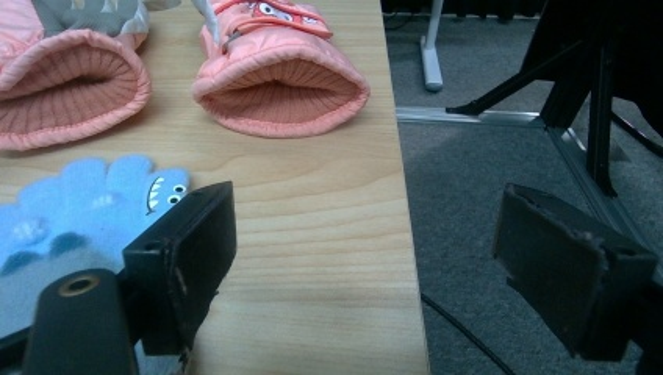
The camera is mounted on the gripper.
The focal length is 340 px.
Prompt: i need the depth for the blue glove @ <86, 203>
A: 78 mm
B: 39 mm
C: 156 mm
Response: C: 156 mm

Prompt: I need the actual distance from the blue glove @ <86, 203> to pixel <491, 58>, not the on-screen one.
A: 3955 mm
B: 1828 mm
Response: B: 1828 mm

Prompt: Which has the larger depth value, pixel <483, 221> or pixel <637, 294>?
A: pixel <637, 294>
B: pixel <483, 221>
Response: B: pixel <483, 221>

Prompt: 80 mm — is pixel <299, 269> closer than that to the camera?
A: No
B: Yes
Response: A: No

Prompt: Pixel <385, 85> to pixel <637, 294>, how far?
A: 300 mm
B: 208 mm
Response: B: 208 mm

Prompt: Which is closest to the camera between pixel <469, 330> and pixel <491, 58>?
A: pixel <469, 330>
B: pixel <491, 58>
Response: A: pixel <469, 330>

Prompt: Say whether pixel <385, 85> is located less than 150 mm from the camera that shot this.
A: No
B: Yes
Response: A: No

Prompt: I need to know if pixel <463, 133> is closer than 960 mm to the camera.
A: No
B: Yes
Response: A: No

